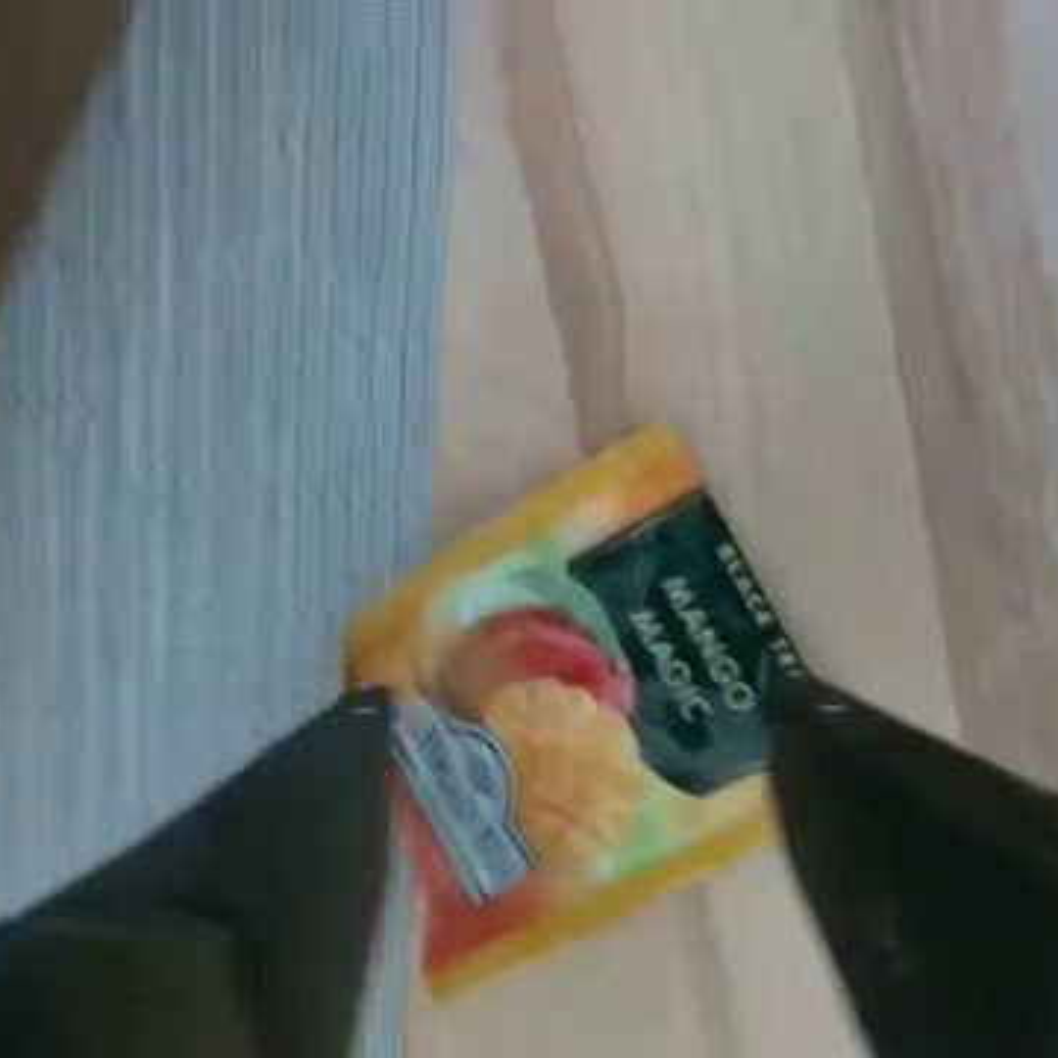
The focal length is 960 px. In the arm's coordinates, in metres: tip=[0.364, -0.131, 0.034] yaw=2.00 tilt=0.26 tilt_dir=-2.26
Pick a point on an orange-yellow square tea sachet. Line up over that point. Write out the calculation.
Orange-yellow square tea sachet: pixel (574, 706)
Where the gripper would land: (580, 654)
Error right in the image ≈ 0.000 m
Error up in the image ≈ -0.008 m
Image right, in the arm's axes = (cos(yaw), sin(yaw)) = (cos(2.00), sin(2.00)) = (-0.416, 0.909)
Image up, in the arm's axes = (-sin(yaw), cos(yaw)) = (-0.909, -0.416)
Move = error right × image right + error up × image up = 0.000 × (-0.416, 0.909) + (-0.008) × (-0.909, -0.416) = (0.007, 0.003) m
Goal = tip + move = (0.364, -0.131) + (0.007, 0.003) = (0.371, -0.128) m
Length of the move = √(0.007² + 0.003²) = 0.008 m
Lined up before the move (within 0.02 m)? 0.008 < 0.02, so yes
